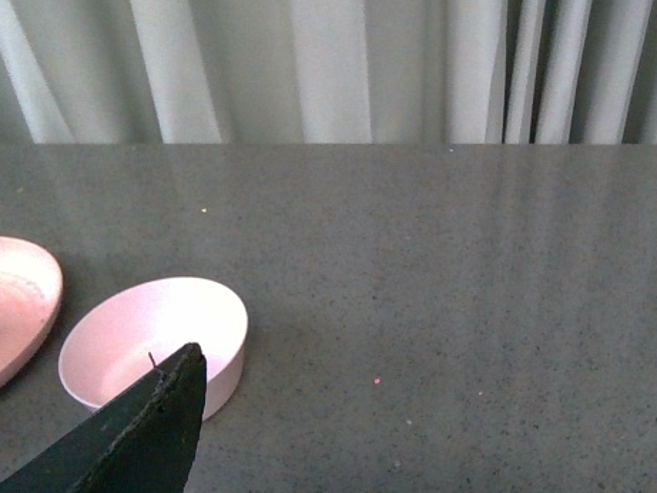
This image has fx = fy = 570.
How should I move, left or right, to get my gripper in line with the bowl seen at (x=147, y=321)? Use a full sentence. The side of the gripper that the bowl seen at (x=147, y=321) is on is the left.
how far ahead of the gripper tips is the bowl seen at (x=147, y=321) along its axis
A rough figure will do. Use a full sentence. Projected onto the approach axis, the distance from the fingertips to the bowl seen at (x=147, y=321) comes to 25 cm.
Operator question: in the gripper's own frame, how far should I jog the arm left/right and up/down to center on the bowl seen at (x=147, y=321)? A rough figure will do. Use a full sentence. The sideways and vertical offset from the gripper's axis to the bowl seen at (x=147, y=321) is 19 cm to the left and 20 cm down.
